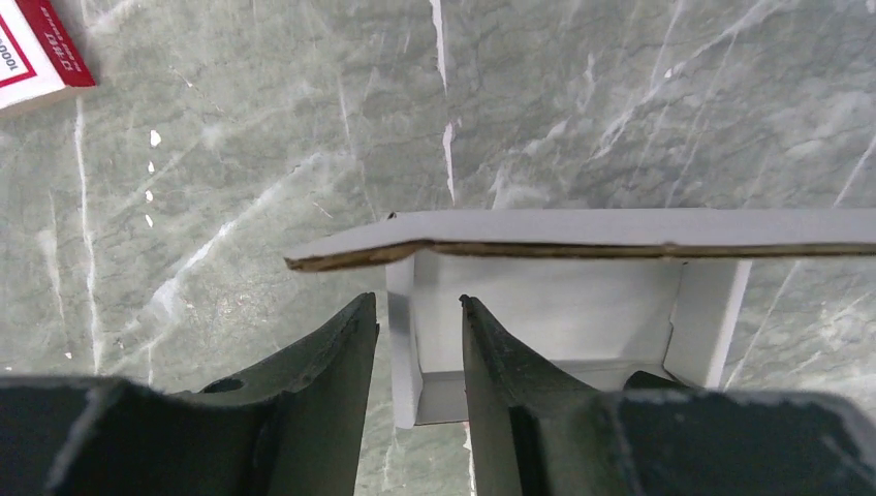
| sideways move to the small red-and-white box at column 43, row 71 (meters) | 0.108 to the left |
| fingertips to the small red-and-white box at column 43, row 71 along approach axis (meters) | 0.039 |
